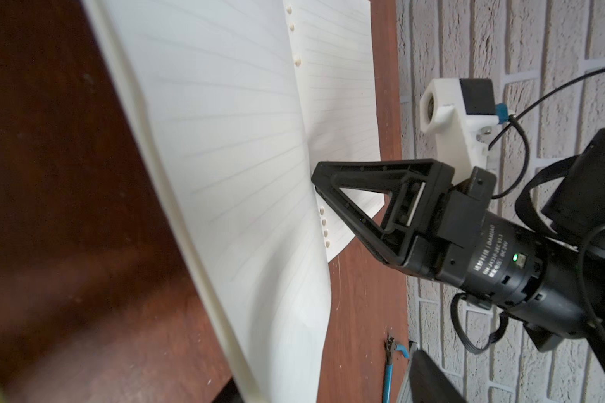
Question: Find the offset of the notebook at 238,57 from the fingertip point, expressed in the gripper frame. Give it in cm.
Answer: Left by 3.7cm; up by 9.1cm; forward by 4.5cm

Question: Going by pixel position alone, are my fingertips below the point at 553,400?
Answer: No

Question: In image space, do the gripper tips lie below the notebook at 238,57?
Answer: Yes

